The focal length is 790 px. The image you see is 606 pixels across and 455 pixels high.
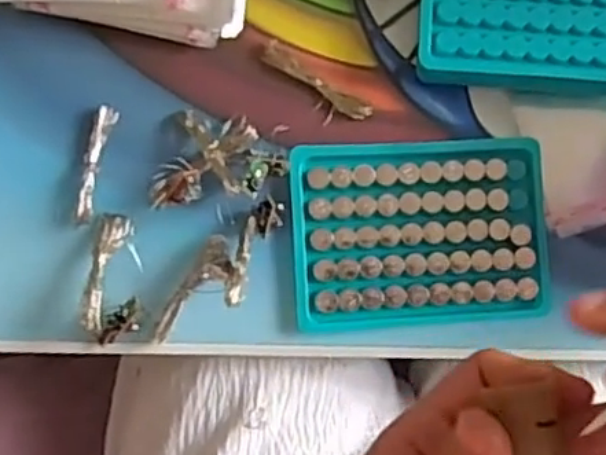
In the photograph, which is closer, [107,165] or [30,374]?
[107,165]

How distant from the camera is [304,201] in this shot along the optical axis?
1.324 feet

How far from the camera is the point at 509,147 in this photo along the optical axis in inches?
15.95

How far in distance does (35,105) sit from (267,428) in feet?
0.656

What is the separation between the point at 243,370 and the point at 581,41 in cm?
24.3

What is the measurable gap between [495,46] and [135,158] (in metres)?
0.189

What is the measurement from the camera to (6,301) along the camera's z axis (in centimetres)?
41.5

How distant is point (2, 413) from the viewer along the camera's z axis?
49.9 cm

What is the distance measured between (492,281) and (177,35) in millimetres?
200

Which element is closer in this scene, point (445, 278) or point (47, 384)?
point (445, 278)

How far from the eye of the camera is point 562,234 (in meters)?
0.400

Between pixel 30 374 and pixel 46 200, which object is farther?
pixel 30 374

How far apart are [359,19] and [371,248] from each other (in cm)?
12.1

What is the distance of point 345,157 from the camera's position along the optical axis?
0.404 m

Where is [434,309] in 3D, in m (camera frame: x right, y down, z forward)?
(0.069, 0.042, 0.400)

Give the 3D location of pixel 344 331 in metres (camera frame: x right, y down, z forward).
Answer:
(0.022, 0.053, 0.404)

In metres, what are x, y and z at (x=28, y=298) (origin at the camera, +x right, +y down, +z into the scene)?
(-0.133, 0.035, 0.414)

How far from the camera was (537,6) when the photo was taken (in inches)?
15.22

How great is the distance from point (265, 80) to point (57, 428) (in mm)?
245

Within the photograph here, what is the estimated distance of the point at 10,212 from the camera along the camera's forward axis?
1.368ft

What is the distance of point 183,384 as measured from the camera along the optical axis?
42.7cm
